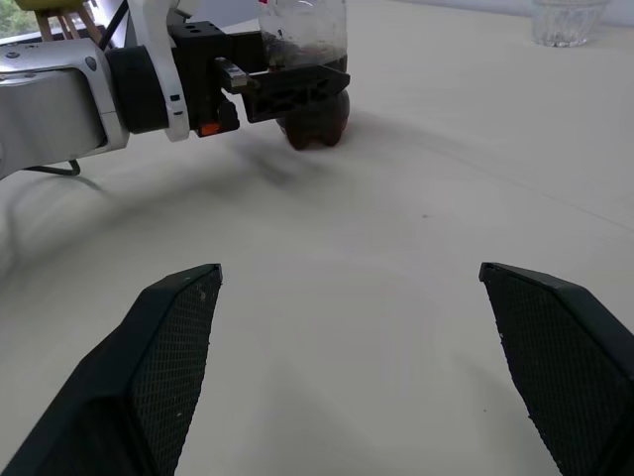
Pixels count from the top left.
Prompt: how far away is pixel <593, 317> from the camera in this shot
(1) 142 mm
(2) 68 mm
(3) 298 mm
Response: (2) 68 mm

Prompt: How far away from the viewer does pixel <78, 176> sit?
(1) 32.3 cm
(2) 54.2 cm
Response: (1) 32.3 cm

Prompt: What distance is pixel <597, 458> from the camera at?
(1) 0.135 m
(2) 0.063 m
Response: (2) 0.063 m

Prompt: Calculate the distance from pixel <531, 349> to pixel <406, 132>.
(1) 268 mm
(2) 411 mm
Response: (1) 268 mm

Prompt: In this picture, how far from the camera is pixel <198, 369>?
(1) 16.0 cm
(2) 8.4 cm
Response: (2) 8.4 cm

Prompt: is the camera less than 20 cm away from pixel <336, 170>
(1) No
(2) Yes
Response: (1) No

